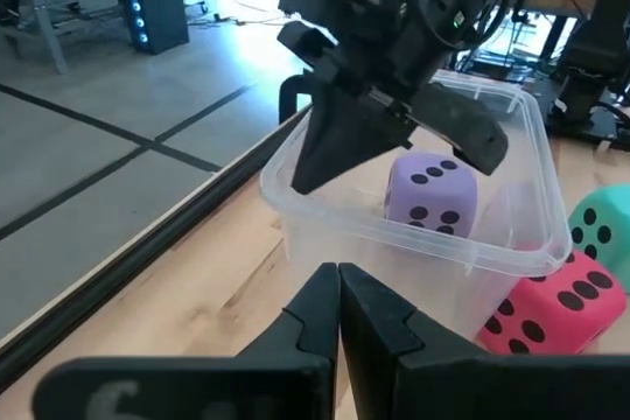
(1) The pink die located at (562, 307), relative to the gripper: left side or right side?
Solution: Right
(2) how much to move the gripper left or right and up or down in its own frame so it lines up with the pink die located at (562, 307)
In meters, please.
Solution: Right: 0.169 meters and down: 0.096 meters
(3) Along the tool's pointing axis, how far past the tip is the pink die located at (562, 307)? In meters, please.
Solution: About 0.128 meters
